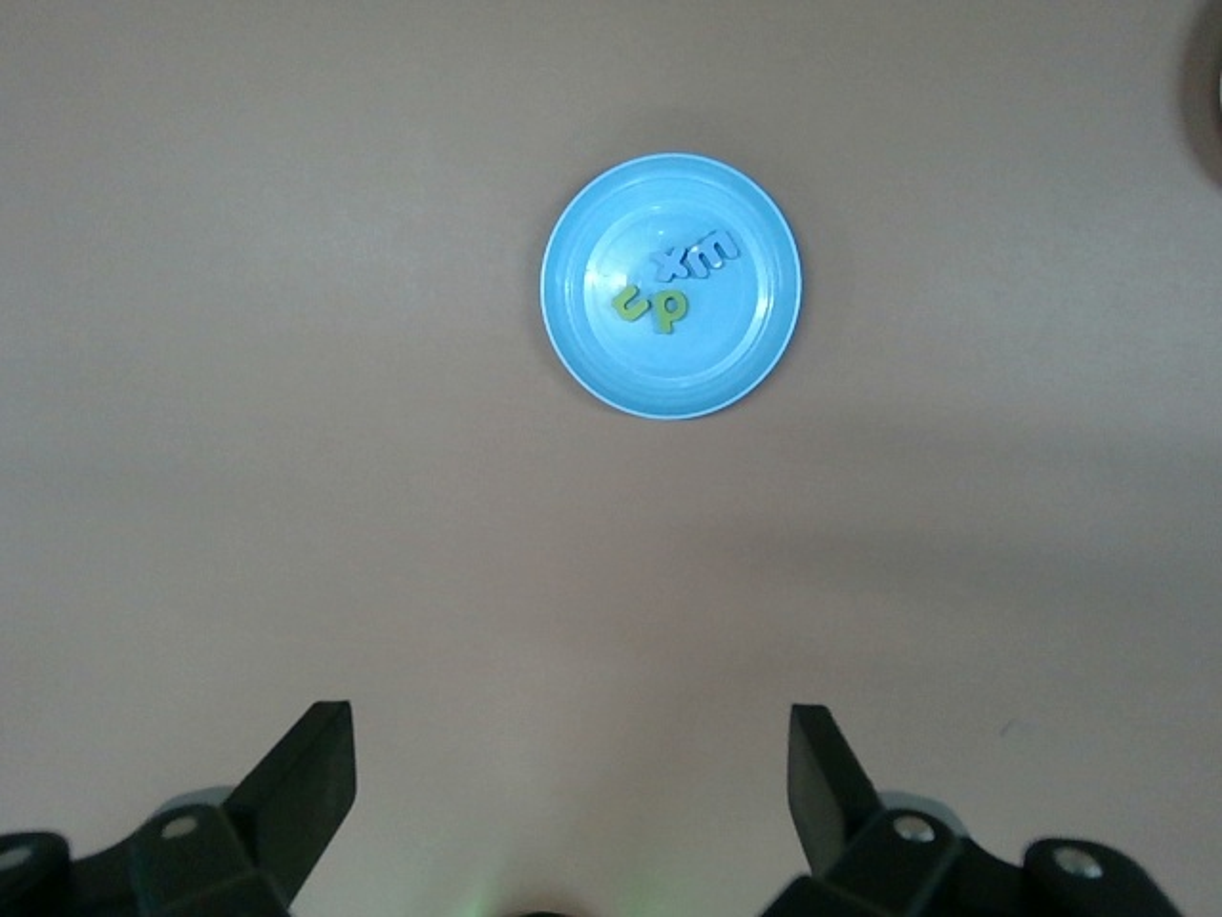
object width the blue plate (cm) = 19.9
